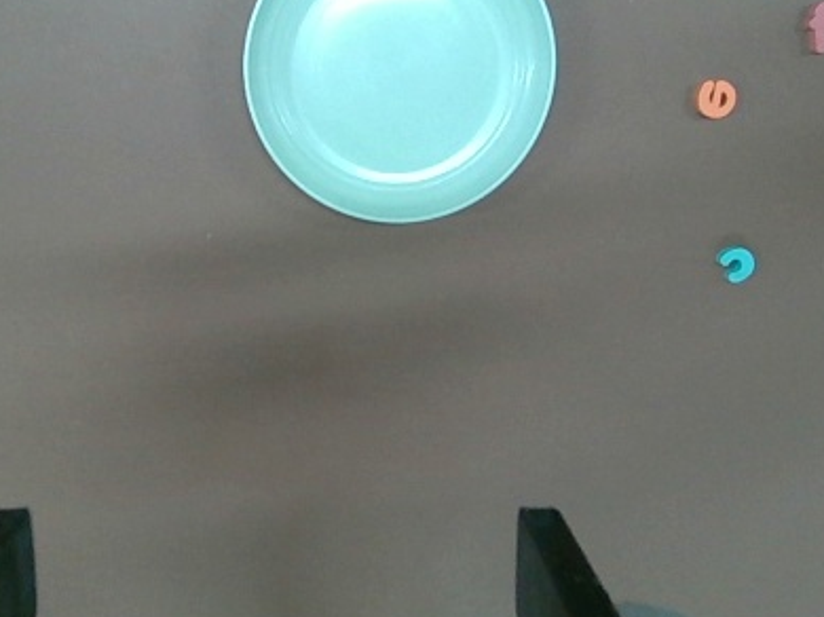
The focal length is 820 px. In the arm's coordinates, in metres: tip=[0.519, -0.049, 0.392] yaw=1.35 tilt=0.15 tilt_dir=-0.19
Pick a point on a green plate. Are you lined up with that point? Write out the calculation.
Green plate: pixel (402, 66)
Where the gripper would land: (311, 172)
Error right in the picture ≈ 0.061 m
Error up in the picture ≈ 0.066 m
Picture right, in the arm's axes = (cos(yaw), sin(yaw)) = (cos(1.35), sin(1.35)) = (0.219, 0.976)
Picture up, in the arm's axes = (-sin(yaw), cos(yaw)) = (-0.976, 0.219)
Move = error right × picture right + error up × picture up = 0.061 × (0.219, 0.976) + 0.066 × (-0.976, 0.219) = (-0.051, 0.074) m
Goal = tip + move = (0.519, -0.049) + (-0.051, 0.074) = (0.468, 0.025) m
Length of the move = √((-0.051)² + 0.074²) = 0.090 m
Lined up (within 0.02 m)? 0.090 ≥ 0.02, so no
